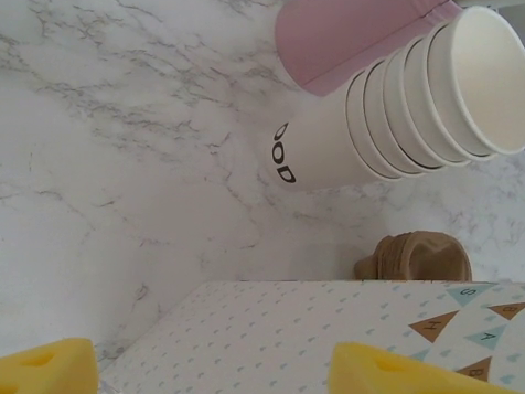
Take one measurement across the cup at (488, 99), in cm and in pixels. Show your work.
Real span ~ 8.3 cm
Edge pixels: (460, 15), (506, 154)
Apparent span = sqrt((506 - 460)**2 + (154 - 15)**2) = 146 px
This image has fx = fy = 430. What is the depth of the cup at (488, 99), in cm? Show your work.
Distance from the camera = focal length * real span / apparent span = 430 * 8.3 / 146 = 24.4 cm
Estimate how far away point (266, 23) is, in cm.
41.9
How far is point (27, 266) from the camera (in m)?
0.287
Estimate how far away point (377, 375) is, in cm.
7.4
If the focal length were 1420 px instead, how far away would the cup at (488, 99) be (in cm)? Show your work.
Distance from the camera = focal length * real span / apparent span = 1420 * 8.3 / 146 = 80.7 cm
